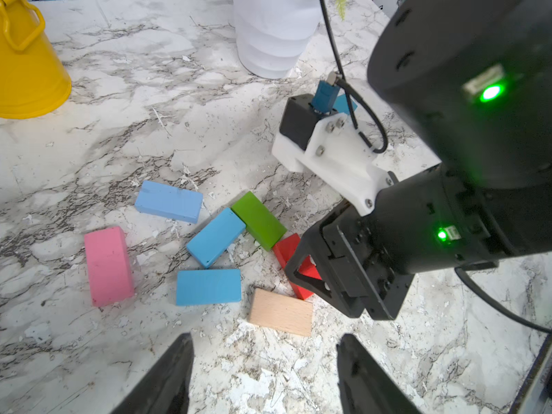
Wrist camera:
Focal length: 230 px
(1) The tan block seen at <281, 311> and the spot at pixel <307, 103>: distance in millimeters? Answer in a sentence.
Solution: As the crow flies, the tan block seen at <281, 311> to the spot at pixel <307, 103> is 170 mm.
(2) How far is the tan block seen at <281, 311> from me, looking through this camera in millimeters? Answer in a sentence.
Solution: The depth of the tan block seen at <281, 311> is 219 mm.
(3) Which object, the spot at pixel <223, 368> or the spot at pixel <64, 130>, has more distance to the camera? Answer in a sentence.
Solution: Checking the spot at pixel <223, 368> against the spot at pixel <64, 130>, the farther from the camera turns out to be the spot at pixel <64, 130>.
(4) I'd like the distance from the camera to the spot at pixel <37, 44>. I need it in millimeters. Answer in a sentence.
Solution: The photo places the spot at pixel <37, 44> at a depth of 211 mm.
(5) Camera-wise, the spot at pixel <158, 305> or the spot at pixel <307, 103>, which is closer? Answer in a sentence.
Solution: The nearer to the camera, of the spot at pixel <158, 305> and the spot at pixel <307, 103>, is the spot at pixel <307, 103>.
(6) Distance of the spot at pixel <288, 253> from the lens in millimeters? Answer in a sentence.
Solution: The range from the camera to the spot at pixel <288, 253> is 243 mm.
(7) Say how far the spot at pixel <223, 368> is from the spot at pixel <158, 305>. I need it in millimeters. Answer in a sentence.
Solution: Between the spot at pixel <223, 368> and the spot at pixel <158, 305>, the distance is 78 mm.
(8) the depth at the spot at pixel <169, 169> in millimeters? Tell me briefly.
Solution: The spot at pixel <169, 169> sits 260 mm from the camera.
